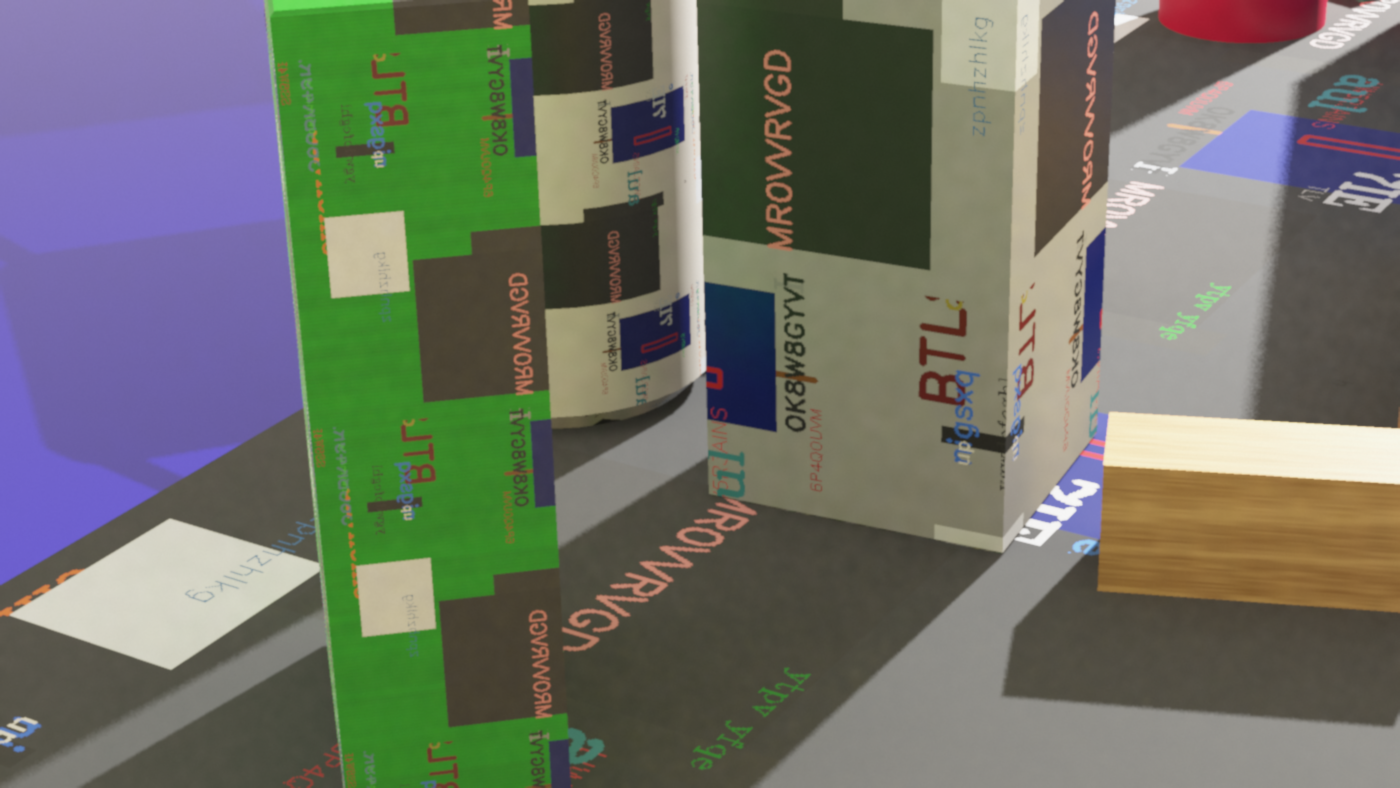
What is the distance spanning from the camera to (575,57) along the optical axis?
1.994 feet

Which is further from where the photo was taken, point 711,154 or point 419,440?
point 711,154

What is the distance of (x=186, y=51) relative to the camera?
3910 mm

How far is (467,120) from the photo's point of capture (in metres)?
0.426

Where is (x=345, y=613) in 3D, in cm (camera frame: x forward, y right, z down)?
(45.9, -6.2, 3.9)

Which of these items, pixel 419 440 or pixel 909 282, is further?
pixel 909 282

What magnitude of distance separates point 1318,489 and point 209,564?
247 millimetres

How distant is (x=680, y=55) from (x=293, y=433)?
137 mm

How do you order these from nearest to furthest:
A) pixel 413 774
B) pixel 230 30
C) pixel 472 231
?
pixel 472 231 < pixel 413 774 < pixel 230 30

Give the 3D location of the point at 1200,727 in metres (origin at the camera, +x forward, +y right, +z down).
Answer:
(0.521, 0.100, 0.067)

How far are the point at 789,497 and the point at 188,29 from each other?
3548 mm

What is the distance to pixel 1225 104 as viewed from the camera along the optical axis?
0.867 m

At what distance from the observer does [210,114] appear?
3.639 m

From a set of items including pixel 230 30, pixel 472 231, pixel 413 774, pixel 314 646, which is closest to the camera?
pixel 472 231

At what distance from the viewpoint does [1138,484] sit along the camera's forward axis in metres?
0.559

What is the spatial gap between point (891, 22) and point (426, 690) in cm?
17.8

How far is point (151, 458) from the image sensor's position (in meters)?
2.653

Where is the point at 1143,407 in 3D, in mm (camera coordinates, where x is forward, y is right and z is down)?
(656, 112, 3)

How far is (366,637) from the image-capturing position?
462 mm

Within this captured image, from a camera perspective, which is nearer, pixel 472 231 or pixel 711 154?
pixel 472 231

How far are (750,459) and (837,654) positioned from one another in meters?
0.072

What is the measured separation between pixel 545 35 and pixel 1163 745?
0.218 metres

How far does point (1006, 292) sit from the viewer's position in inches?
22.09
